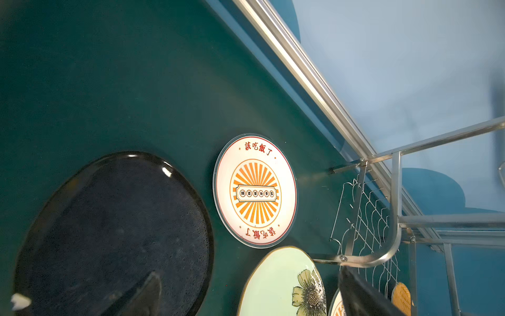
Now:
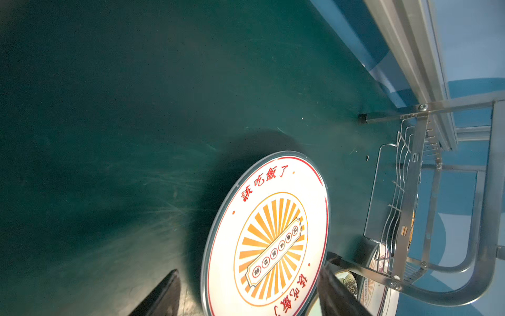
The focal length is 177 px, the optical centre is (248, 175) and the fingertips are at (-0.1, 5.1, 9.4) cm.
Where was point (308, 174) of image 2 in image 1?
[284, 165]
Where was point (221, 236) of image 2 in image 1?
[230, 153]
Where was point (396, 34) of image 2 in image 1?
[336, 121]
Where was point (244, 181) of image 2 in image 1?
[247, 136]
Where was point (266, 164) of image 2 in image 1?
[260, 138]
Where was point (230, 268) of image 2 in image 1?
[229, 176]
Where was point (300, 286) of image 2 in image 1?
[269, 233]
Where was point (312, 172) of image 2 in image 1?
[287, 164]
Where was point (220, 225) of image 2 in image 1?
[230, 147]
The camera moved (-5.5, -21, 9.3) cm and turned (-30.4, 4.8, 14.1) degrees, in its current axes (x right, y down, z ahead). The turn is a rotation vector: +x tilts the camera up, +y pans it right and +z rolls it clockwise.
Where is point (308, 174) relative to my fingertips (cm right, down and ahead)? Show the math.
Match in image 1: (284, 165)
Lens distortion: small
Corrected for the turn = (284, 165) rotated by (30.4, -4.8, -14.1) degrees = (257, 50)
Parallax in y = 50 - 174 = -124 px
Pixels from centre = 50 - 175 = -125 px
Depth = (focal length * move down - pixels from centre * move ahead) / parallax = (177 * (-21) - (-125) * 9.3) / (-124) = (-3717 - (-1162.5)) / (-124) = -2554.5 / (-124) = 20.6 cm
Right of the camera = (x - centre x) * depth / focal length = (308 - 248) * 20.6 / 177 = 7.0 cm
Down from the camera = (y - centre y) * depth / focal length = (174 - 175) * 20.6 / 177 = -0.1 cm
Offset = (right, down, depth) - fingertips = (7.0, -0.1, 20.6) - (-0.1, 5.1, 9.4) = (7.1, -5.2, 11.2) cm
Is that point where the fingertips would close? no
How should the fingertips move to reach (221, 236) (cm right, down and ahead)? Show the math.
Match in image 1: (230, 153)
Lens distortion: small
Corrected for the turn = (230, 153) rotated by (30.4, -4.8, -14.1) degrees = (189, 49)
Parallax in y = 49 - 236 = -187 px
Pixels from centre = 49 - 175 = -126 px
Depth = (focal length * move down - pixels from centre * move ahead) / parallax = (177 * (-21) - (-126) * 9.3) / (-187) = (-3717 - (-1171.8)) / (-187) = -2545.2 / (-187) = 13.6 cm
Right of the camera: about -2.1 cm
Down from the camera: about 4.4 cm
Offset = (right, down, depth) - fingertips = (-2.1, 4.4, 13.6) - (-0.1, 5.1, 9.4) = (-2.0, -0.7, 4.2) cm
Is that point where the fingertips would close? no
